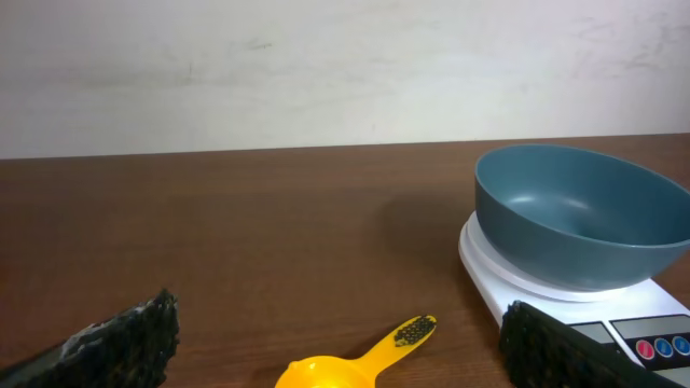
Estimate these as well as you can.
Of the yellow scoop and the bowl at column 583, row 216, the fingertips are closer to the yellow scoop.
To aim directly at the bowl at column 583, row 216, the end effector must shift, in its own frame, down.
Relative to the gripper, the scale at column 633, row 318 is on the right.
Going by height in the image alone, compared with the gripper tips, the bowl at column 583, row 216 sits higher.
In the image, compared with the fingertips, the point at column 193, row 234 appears higher.
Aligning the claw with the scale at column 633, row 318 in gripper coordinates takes 22.9 cm right and 13.7 cm down.
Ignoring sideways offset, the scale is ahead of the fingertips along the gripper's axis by 13.3 cm.
